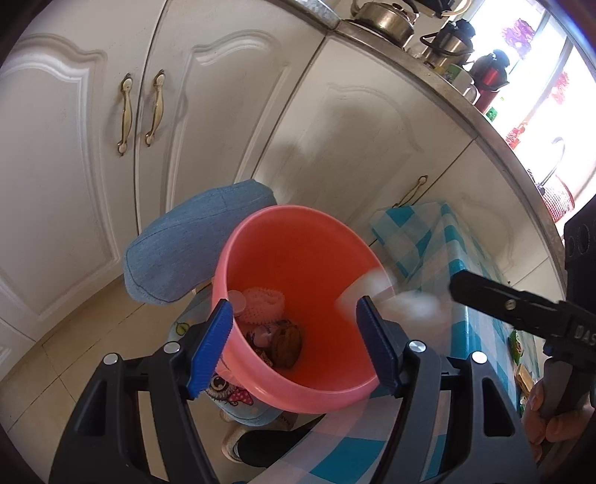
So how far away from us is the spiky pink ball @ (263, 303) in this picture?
37.9 cm.

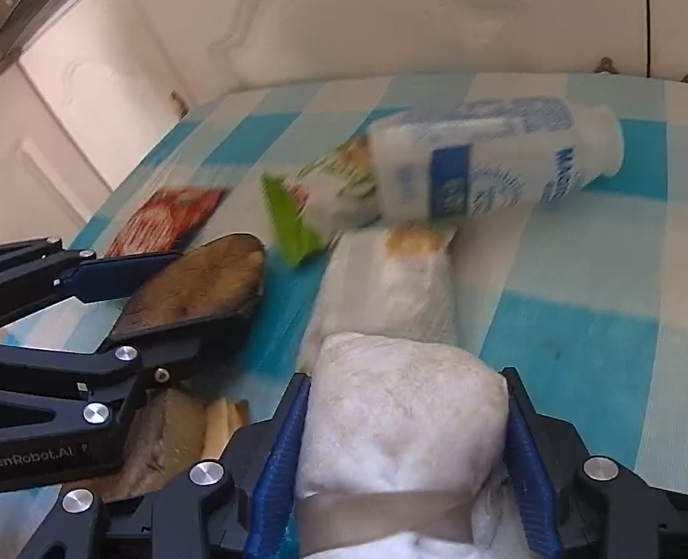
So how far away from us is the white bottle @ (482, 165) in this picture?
14.3 cm.

